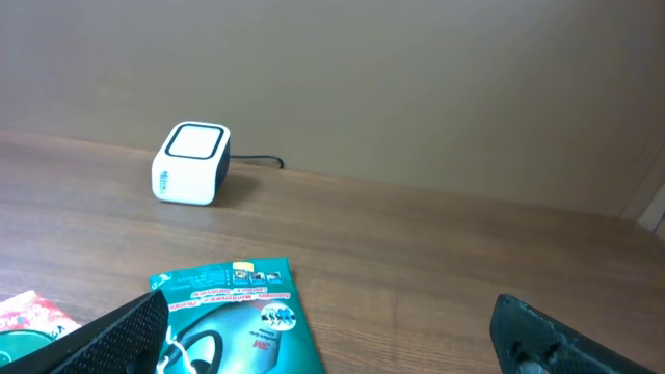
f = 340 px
1. what's the in-plane offset to the red packet from the tool tip's line
Measure in centimetres.
23.1 to the left, 12.3 down
2. gap between jaw tips and the white barcode scanner? Measure in centimetres. Number only.
43.0
3. How far should the end effector advance along its axis to be level with the red packet? Measure in centimetres. Number only.
11.8
